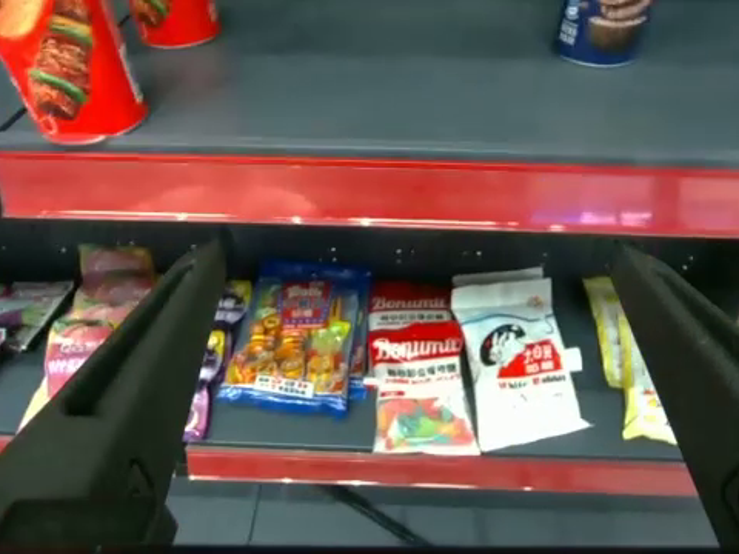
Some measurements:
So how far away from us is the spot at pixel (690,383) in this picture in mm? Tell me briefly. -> Around 97 mm.
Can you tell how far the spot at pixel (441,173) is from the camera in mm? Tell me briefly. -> Estimated at 300 mm.
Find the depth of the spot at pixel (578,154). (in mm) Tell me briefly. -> I'd say 300 mm.
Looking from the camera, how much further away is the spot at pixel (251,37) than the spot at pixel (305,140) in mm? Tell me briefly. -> Looks like 124 mm.
